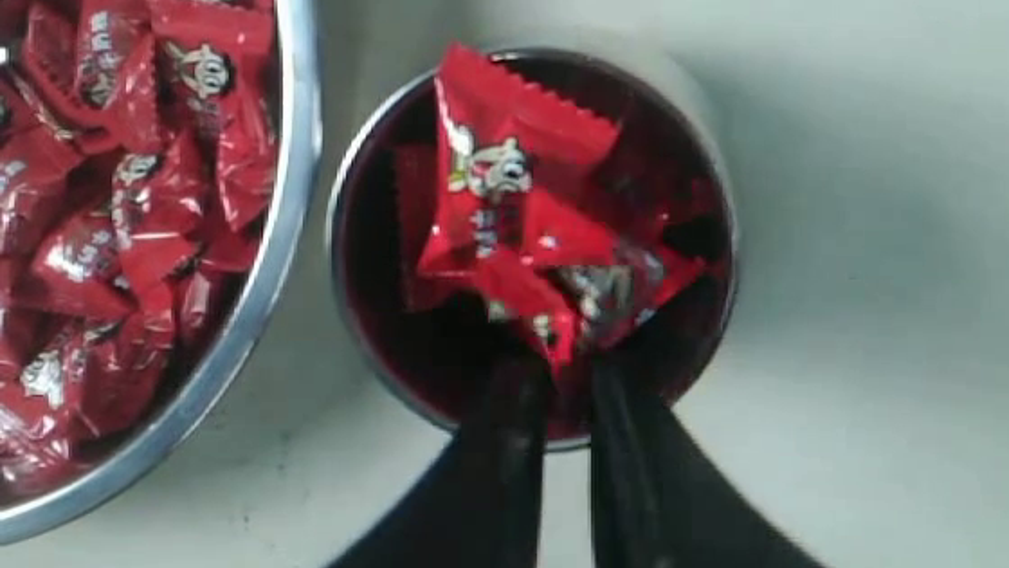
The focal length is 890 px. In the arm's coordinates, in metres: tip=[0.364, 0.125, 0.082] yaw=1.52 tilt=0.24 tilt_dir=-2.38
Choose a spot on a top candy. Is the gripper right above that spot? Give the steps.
Top candy: at (503, 213)
Where the gripper would land: (634, 239)
Error right in the image: about -0.012 m
Error up in the image: about 0.025 m
Image right, in the arm's axes = (cos(yaw), sin(yaw)) = (cos(1.52), sin(1.52)) = (0.051, 0.999)
Image up, in the arm's axes = (-sin(yaw), cos(yaw)) = (-0.999, 0.051)
Move = error right * image right + error up * image up = -0.012 * (0.051, 0.999) + 0.025 * (-0.999, 0.051) = (-0.026, -0.011) m
New position = tip + move = (0.364, 0.125) + (-0.026, -0.011) = (0.338, 0.114) m
Distance to move = sqrt((-0.026)^2 + (-0.011)^2) = 0.028 m
Lined up (within 0.02 m)? 0.028 >= 0.02, so no
